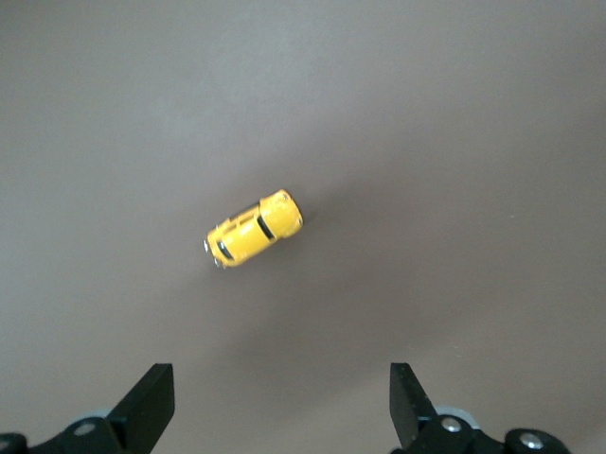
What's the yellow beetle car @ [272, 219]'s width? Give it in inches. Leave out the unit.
1.8
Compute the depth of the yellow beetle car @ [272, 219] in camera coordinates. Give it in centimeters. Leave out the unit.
38.0
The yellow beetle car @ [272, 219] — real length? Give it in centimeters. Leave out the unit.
10.6
